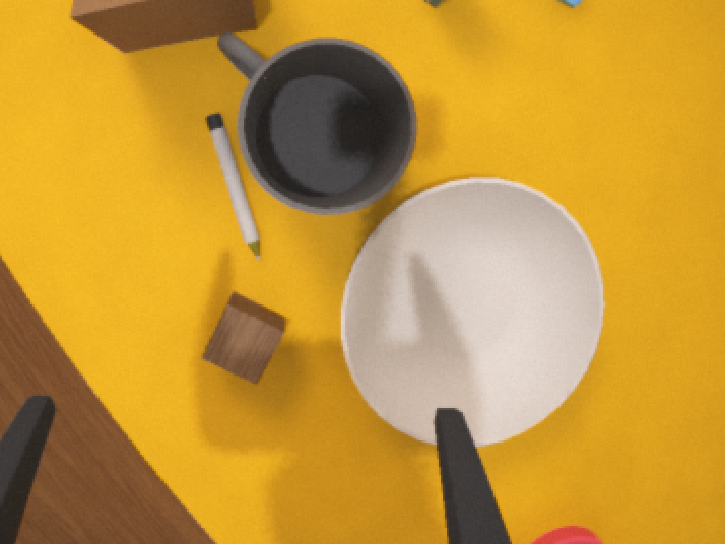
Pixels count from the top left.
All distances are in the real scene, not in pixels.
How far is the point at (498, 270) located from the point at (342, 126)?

approx. 15.1 cm

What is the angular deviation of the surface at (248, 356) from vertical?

approx. 90 deg

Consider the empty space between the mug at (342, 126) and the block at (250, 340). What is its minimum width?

approx. 7.7 cm

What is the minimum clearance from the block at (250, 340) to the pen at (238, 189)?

approx. 2.8 cm

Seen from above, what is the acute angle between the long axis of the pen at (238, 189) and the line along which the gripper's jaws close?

approx. 72 deg

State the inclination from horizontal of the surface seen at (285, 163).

approx. 0 deg

